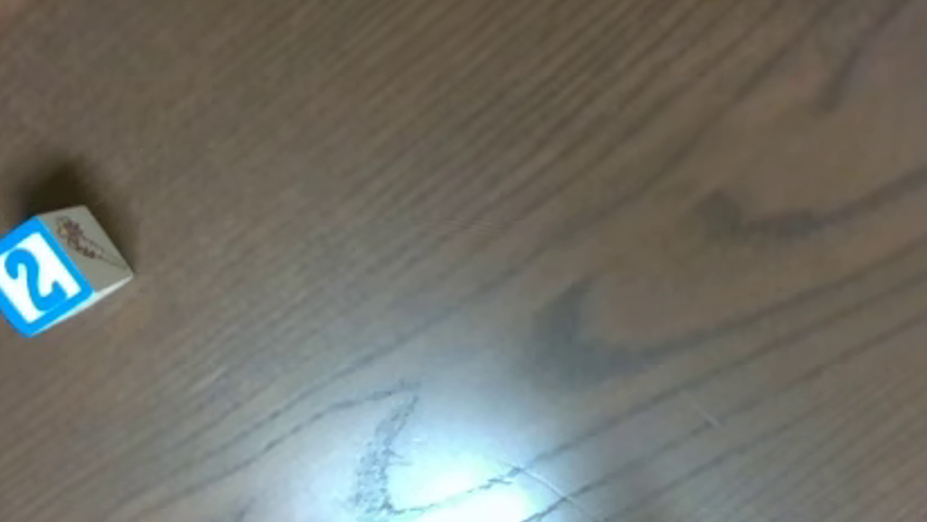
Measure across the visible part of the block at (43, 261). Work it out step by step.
Actual span ≈ 3.1 cm
Opposite edges: (20, 228), (80, 312)
Apparent span = √((80 − 20)² + (312 − 228)²) = 103 px
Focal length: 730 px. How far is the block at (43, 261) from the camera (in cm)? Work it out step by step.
Distance from the camera = focal length × actual span ÷ apparent span = 730 × 3.1 ÷ 103 = 22.0 cm
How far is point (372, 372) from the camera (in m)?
0.274
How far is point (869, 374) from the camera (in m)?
0.279
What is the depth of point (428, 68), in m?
0.244
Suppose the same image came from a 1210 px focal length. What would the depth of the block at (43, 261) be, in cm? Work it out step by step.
Distance from the camera = focal length × actual span ÷ apparent span = 1210 × 3.1 ÷ 103 = 36.4 cm
